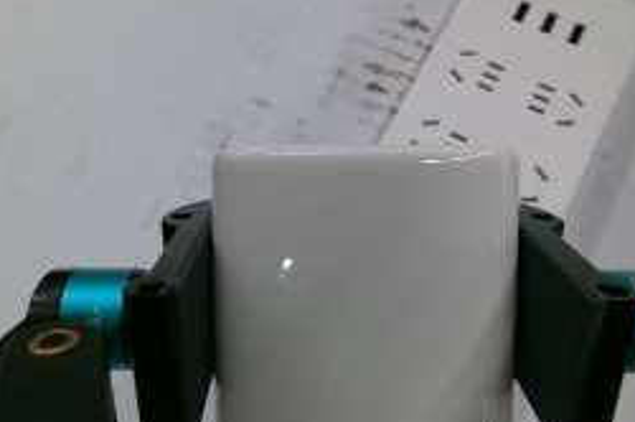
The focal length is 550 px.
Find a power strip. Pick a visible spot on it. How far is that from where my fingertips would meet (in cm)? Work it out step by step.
Where the fingertips would meet: pixel (354, 273), depth ≈ 11.4 cm
Power strip: pixel (521, 77), depth ≈ 25.7 cm
Ahead = object depth - fingertip depth = 25.7 - 11.4 = 14.3 cm
Right of the fingertips ≈ 9.1 cm
Down from the fingertips ≈ -8.2 cm
Straight-line distance = √(ahead² + right² + down²) = √(14.3² + 9.1² + (-8.2)²) = 18.8 cm
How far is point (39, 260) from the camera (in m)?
0.275
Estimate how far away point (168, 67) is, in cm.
30.5
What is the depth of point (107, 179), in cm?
28.7
